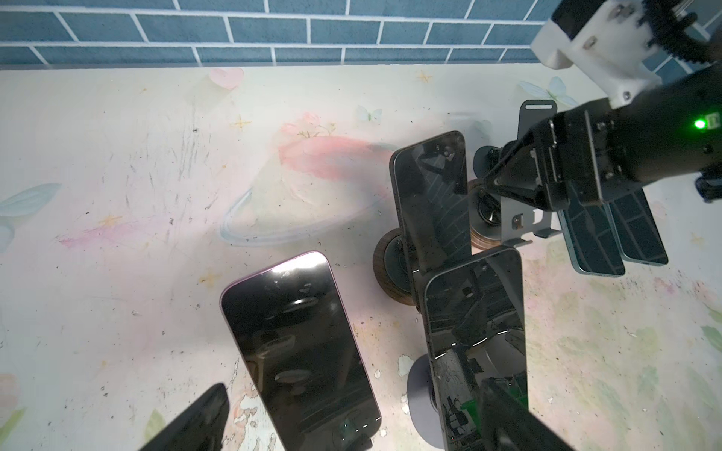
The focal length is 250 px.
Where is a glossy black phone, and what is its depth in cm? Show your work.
Location: (284, 312)
Edges: (253, 379), (355, 344)
Span in the image = sqrt((355 - 253)^2 + (379 - 344)^2) = 108 px
True span: about 7.0 cm
Depth = focal length * true span / span in the image = 250 * 7.0 / 108 = 16.2 cm
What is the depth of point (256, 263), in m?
0.30
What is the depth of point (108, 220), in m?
0.30
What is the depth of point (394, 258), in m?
0.31
